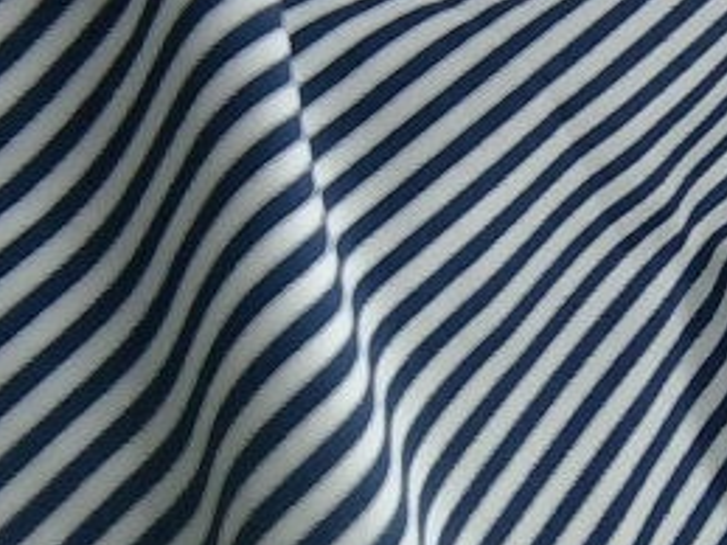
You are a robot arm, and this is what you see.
Which is at a greater distance from the camera, the surface at 641,375 or the surface at 209,501?
=> surface at 641,375
closer to camera: the surface at 576,32 or the surface at 161,318?
=> surface at 161,318
Less than 40cm between the lens and the surface at 324,169? Answer yes or no.
=> yes
Report the depth value at the surface at 579,287. [cm] Digits only.
=> 19.9
How far off is the surface at 155,341 from whoever took this picture? [cm] Digits only.
=> 17.5
